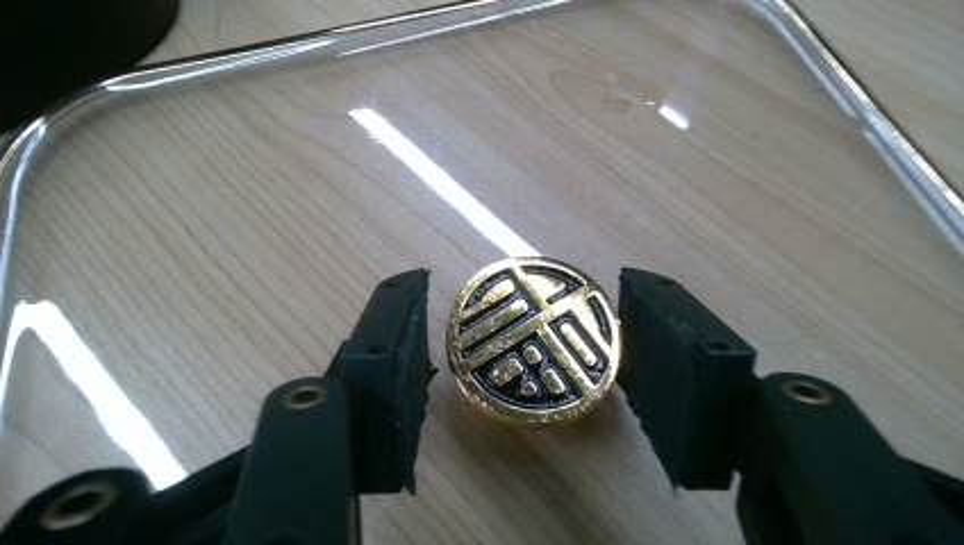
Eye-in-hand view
<question>In the real world, how wide is the small round gold knob?</question>
<answer>Something like 28 millimeters.</answer>
<question>Give me the depth of the small round gold knob.</question>
<answer>Roughly 80 millimeters.</answer>
